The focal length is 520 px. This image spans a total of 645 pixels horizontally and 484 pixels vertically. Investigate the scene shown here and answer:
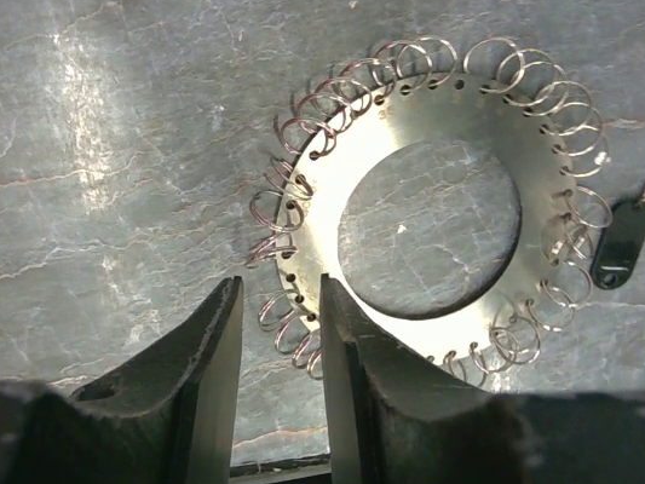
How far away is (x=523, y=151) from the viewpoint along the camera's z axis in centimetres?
23.4

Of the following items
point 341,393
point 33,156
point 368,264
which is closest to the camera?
point 341,393

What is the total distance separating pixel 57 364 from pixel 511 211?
218mm

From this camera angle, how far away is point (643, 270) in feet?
0.90

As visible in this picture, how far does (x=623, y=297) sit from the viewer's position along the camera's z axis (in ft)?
0.92

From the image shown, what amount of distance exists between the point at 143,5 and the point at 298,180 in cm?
8.8

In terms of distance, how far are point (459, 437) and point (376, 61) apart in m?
0.17

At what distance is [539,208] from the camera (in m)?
0.25

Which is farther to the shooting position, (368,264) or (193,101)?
(368,264)

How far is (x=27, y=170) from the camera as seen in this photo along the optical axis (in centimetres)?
19.4

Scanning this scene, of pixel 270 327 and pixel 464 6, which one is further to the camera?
pixel 270 327

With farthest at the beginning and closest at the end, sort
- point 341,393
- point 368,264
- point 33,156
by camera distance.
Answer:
point 368,264, point 33,156, point 341,393

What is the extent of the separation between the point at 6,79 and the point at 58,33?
1.02 inches

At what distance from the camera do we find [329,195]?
0.22 meters

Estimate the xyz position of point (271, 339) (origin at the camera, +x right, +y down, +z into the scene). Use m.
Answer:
(-0.024, 0.046, 0.245)

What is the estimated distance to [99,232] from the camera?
0.21 meters

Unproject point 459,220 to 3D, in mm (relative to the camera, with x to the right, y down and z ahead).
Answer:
(62, -10, 243)

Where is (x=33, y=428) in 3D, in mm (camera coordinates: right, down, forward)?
(-18, 12, 32)

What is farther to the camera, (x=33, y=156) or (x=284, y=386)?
(x=284, y=386)

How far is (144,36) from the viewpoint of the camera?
0.18m

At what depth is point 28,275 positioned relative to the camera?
0.688ft

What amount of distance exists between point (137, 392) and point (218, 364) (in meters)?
0.02

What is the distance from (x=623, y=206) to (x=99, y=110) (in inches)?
9.34
